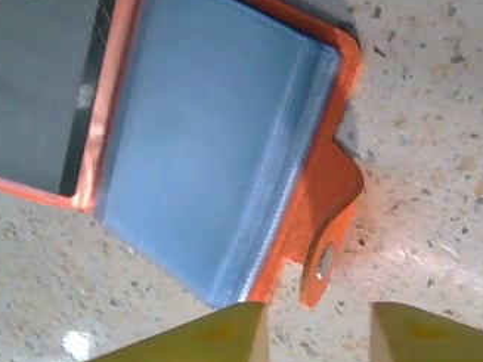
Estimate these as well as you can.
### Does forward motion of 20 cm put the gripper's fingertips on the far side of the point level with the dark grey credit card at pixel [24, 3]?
Yes.

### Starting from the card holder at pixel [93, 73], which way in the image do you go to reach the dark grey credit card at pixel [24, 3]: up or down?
Up.

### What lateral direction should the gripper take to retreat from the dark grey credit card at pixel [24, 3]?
Right.

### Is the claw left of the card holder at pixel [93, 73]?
No.

